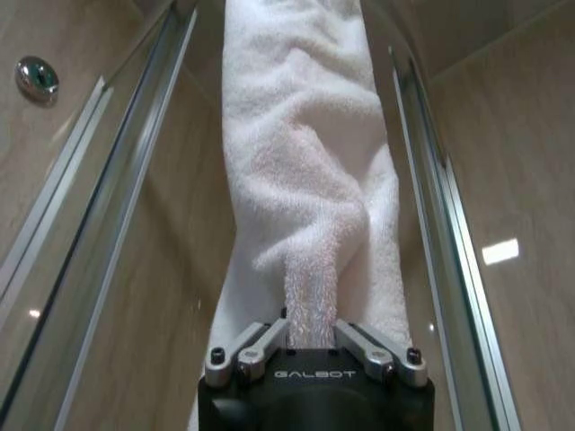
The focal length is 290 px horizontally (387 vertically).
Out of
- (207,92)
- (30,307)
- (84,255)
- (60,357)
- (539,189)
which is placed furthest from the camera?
(207,92)

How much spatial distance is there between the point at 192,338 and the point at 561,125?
3.931 ft

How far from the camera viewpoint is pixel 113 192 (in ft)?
1.549

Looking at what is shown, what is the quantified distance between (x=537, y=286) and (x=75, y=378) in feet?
2.959

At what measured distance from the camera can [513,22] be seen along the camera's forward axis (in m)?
0.983

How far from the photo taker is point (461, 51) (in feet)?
3.499

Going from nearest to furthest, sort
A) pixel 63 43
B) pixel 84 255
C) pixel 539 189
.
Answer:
1. pixel 84 255
2. pixel 539 189
3. pixel 63 43

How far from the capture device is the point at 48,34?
33.77 inches

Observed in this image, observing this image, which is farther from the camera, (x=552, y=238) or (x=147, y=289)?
(x=147, y=289)

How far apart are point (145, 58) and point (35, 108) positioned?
0.303 meters

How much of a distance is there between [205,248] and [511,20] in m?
1.238

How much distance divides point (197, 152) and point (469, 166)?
3.304ft

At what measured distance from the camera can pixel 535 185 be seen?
2.523 feet

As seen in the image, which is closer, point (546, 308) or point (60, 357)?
point (60, 357)

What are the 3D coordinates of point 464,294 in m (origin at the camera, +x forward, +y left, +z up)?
(0.485, -0.293, -0.091)

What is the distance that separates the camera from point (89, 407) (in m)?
0.729

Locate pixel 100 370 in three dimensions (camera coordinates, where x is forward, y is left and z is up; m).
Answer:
(0.768, 0.500, -0.294)

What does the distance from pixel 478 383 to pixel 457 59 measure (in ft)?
3.215

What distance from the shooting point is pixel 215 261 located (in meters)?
1.158

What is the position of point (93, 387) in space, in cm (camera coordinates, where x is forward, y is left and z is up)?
(74.9, 50.4, -32.0)

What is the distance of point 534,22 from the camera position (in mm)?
964

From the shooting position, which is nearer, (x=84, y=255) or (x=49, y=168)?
(x=84, y=255)

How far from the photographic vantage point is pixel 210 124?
1.335 metres
